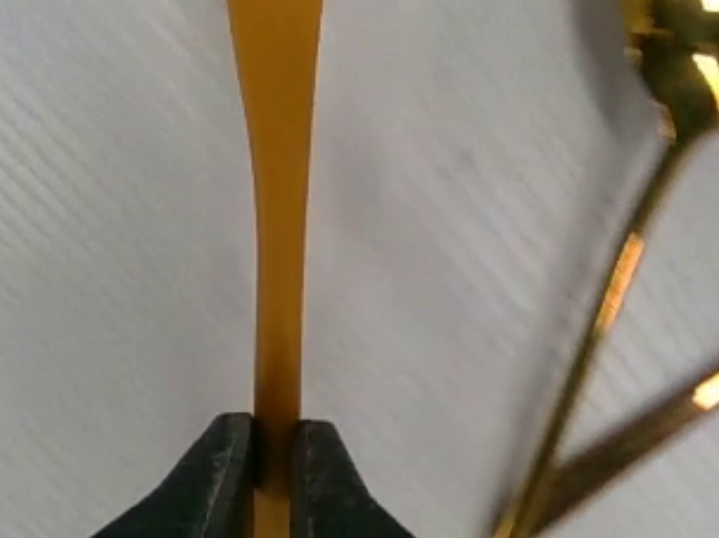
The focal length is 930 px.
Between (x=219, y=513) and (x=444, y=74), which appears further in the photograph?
(x=444, y=74)

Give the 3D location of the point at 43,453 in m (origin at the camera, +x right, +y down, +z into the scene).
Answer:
(-0.063, 0.037, 0.180)

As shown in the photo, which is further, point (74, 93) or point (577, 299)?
point (577, 299)

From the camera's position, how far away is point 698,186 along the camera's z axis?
0.591 feet

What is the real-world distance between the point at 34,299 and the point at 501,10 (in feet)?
0.32

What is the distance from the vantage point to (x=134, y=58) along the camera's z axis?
0.16m

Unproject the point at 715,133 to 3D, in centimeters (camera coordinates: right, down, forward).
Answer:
(6.6, -2.5, 17.7)

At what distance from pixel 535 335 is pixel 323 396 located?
4.4 centimetres

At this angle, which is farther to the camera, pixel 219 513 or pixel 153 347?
pixel 153 347

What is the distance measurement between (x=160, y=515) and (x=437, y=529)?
111 millimetres

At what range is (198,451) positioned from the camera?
124 millimetres

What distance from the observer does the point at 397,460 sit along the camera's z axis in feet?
0.63

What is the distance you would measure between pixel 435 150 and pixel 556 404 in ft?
0.19

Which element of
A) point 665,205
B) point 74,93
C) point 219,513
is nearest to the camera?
point 219,513

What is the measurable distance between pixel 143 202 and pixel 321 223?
0.106ft

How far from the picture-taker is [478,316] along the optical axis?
0.18 metres

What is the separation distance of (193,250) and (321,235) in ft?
0.08

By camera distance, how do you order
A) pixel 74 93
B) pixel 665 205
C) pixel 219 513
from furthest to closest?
pixel 665 205, pixel 74 93, pixel 219 513

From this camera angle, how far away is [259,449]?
0.468 ft

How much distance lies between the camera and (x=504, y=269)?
0.18 m

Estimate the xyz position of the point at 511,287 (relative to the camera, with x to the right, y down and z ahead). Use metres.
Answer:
(0.029, 0.004, 0.182)

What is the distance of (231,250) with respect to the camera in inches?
6.74

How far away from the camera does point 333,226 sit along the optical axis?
6.77 inches
